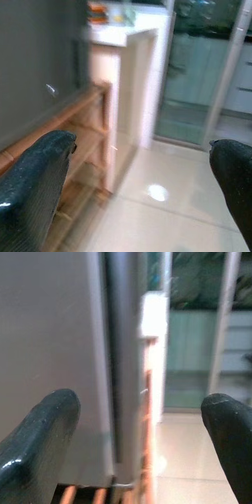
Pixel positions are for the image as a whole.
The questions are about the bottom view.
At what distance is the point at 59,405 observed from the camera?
8.0 cm

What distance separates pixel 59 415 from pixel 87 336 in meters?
0.17

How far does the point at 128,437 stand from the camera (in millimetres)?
298

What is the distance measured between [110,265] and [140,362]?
111mm

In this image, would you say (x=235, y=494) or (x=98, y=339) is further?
(x=98, y=339)

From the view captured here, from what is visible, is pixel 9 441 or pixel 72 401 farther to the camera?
pixel 72 401

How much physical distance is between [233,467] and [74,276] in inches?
8.26

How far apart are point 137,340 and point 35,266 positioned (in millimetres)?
130

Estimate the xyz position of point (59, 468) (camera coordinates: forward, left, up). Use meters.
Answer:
(0.078, 0.025, -0.033)

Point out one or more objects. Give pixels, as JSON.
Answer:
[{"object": "fridge", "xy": [23, 346]}]

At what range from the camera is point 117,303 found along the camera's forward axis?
0.22m

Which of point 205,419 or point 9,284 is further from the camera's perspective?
point 9,284

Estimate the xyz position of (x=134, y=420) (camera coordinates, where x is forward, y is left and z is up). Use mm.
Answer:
(288, -12, -58)

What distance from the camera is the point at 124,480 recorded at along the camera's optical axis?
341mm

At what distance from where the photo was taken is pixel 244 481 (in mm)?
71

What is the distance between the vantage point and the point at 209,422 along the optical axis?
3.71 inches

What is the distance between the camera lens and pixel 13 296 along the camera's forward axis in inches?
8.96

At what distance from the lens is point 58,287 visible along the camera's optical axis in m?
0.22
